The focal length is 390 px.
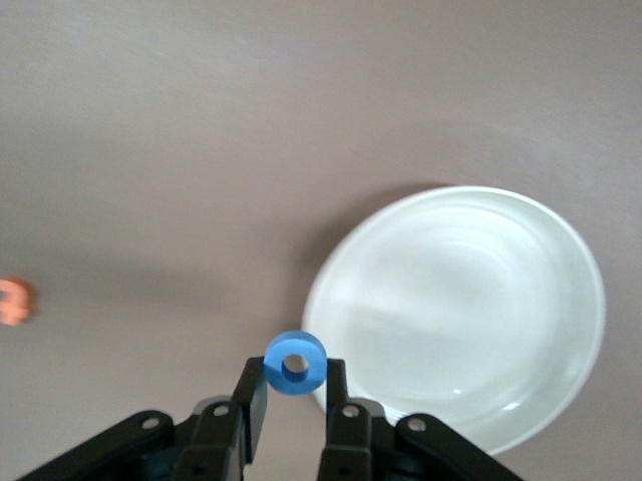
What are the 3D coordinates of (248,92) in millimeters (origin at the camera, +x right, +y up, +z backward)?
(-46, 92, -237)

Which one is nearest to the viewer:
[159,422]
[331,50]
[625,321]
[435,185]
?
[159,422]

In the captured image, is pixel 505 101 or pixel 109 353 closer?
pixel 505 101

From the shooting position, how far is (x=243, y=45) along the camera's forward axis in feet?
0.757

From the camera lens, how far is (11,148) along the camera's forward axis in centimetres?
23.6

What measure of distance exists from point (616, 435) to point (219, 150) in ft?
1.235

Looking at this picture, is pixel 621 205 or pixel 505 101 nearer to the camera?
pixel 505 101

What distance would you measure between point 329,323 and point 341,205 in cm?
7.9

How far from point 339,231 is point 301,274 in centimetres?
3.9

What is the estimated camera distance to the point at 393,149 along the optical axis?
0.250m

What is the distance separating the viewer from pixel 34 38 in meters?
0.223

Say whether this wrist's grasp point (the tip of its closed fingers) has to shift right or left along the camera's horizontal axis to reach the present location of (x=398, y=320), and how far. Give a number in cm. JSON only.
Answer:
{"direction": "right", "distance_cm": 6.4}

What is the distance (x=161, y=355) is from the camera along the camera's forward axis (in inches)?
10.73

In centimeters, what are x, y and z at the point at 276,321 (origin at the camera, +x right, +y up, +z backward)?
(-3.3, -5.5, -27.2)

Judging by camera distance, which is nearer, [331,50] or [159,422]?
[159,422]

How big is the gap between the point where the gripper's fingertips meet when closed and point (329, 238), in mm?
116

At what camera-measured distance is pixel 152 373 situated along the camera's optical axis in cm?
27.5

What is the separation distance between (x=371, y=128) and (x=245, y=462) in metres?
0.196

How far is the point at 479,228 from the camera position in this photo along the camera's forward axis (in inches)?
10.17

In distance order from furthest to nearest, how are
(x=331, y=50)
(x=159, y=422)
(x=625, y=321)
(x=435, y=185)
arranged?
(x=625, y=321), (x=435, y=185), (x=331, y=50), (x=159, y=422)

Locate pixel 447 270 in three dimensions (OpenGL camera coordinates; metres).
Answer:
(0.085, -0.019, -0.266)

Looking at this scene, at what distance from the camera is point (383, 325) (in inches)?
10.71

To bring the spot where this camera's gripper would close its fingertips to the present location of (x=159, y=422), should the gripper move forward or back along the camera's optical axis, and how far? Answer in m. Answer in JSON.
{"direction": "back", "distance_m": 0.053}

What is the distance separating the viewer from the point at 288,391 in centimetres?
15.1

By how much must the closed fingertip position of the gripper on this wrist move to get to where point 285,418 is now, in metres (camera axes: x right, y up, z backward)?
(-0.018, -0.073, -0.126)

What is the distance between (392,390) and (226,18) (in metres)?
0.270

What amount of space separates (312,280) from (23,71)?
0.215 metres
